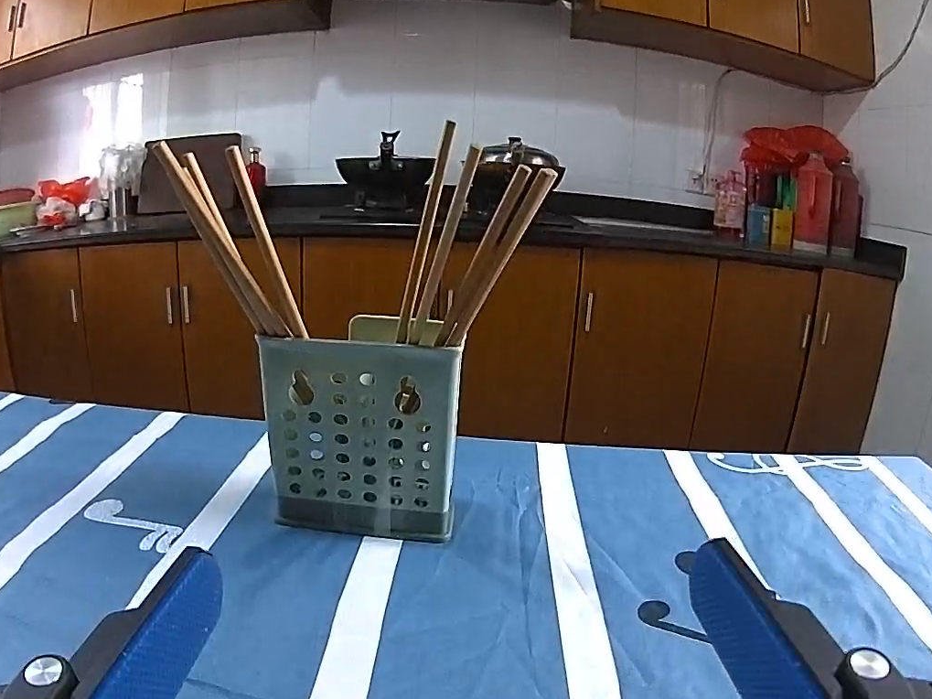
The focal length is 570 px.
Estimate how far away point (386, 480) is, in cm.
37.8
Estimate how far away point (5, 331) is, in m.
1.505
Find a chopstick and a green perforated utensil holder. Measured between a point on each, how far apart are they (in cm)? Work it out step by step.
Chopstick: pixel (287, 317), depth ≈ 34.3 cm
Green perforated utensil holder: pixel (364, 413), depth ≈ 35.9 cm
Difference across the image ≈ 7.6 cm
Depth difference = 35.9 − 34.3 = 1.6 cm
Total distance = √(difference across the image² + depth difference²) = √(7.6² + 1.6²) = 7.8 cm
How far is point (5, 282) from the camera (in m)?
1.456
